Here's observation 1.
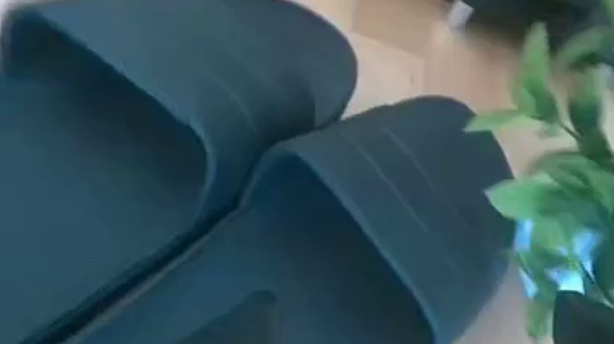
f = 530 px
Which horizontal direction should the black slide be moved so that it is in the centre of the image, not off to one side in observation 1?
Right

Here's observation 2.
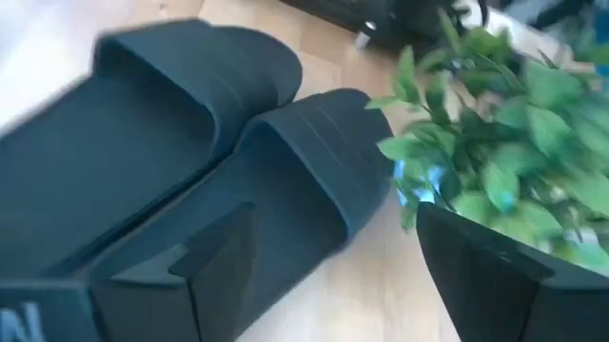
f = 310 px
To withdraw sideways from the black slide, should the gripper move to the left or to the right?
Right

